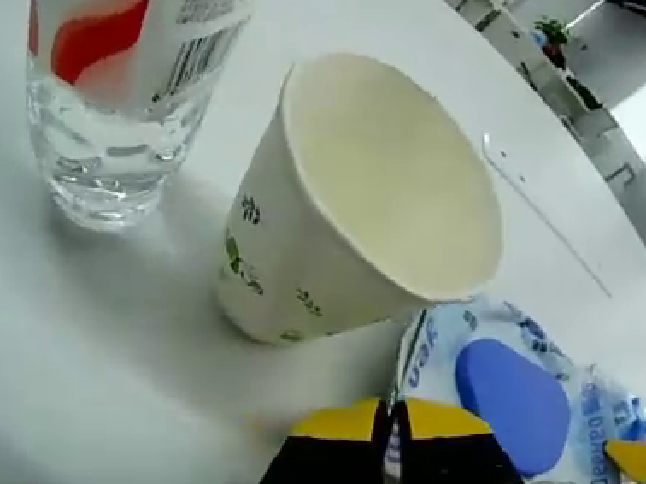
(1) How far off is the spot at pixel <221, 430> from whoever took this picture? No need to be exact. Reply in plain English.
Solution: Around 4 inches.
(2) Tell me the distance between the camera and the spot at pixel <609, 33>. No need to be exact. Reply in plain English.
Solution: Estimated at 148 inches.
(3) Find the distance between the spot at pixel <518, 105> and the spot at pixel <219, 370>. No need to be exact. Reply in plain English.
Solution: Somewhere around 25 inches.
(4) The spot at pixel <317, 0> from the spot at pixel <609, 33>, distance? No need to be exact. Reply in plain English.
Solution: Roughly 258 inches.
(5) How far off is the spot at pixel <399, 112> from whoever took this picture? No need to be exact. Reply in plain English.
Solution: The spot at pixel <399, 112> sits about 4 inches away.
